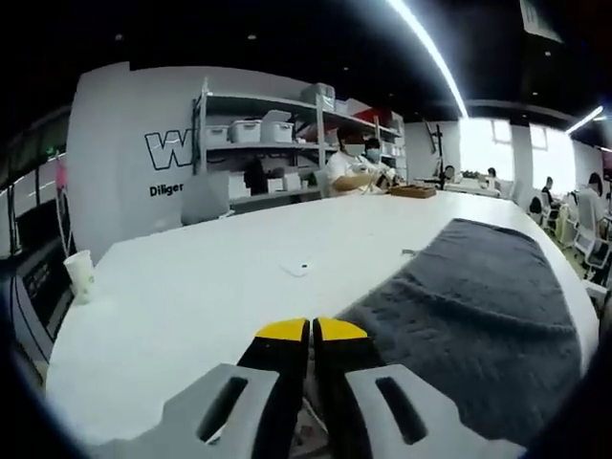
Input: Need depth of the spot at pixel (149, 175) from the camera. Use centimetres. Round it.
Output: approx. 170 centimetres
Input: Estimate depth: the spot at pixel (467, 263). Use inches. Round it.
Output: approx. 11 inches
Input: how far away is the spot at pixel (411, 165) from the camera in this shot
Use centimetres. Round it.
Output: approx. 511 centimetres
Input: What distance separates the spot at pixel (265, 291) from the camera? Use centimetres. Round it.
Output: approx. 27 centimetres
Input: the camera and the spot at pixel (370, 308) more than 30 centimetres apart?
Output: no
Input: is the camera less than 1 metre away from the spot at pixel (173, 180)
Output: no
